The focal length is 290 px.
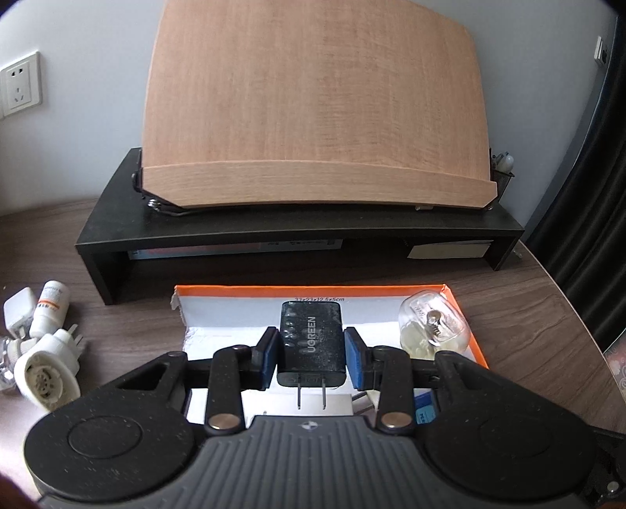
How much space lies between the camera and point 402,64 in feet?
0.81

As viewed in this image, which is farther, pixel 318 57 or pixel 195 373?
pixel 318 57

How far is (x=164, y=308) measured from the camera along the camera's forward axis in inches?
9.18

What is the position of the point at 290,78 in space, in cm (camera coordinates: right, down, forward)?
(-1.9, -16.7, 22.0)

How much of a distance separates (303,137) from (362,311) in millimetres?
157

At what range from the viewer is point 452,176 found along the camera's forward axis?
270 millimetres

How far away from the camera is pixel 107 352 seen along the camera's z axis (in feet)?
0.62

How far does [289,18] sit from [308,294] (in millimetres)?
261

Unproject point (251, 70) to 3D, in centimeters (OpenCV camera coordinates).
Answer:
(-5.3, -17.2, 20.9)

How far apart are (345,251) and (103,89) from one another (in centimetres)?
37.6

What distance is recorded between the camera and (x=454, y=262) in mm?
348

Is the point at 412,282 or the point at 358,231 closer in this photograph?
the point at 358,231

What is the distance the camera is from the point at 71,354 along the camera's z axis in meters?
0.16

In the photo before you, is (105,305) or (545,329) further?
(545,329)

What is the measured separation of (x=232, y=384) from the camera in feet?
0.25

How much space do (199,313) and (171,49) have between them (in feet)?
0.77

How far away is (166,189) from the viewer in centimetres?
19.7

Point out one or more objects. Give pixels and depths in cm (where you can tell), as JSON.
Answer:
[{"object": "open orange-rimmed box", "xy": [376, 315], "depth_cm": 24.5}, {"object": "black riser shelf", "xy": [273, 231], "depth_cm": 21.5}, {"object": "small white bottle", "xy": [49, 309]}, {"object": "white adapter", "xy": [17, 309]}, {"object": "black UGREEN charger", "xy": [310, 340], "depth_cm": 13.9}, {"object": "tilted wooden board", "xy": [313, 117], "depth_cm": 23.3}]
